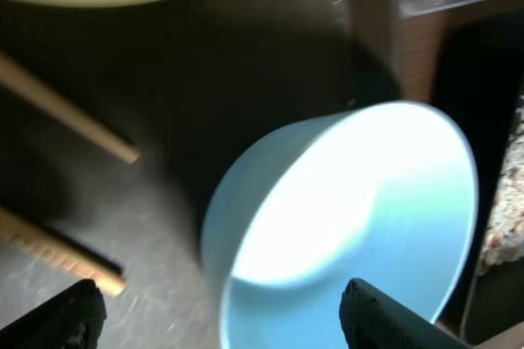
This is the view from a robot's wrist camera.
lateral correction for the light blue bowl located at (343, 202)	Right 62 mm
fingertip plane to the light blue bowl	68 mm
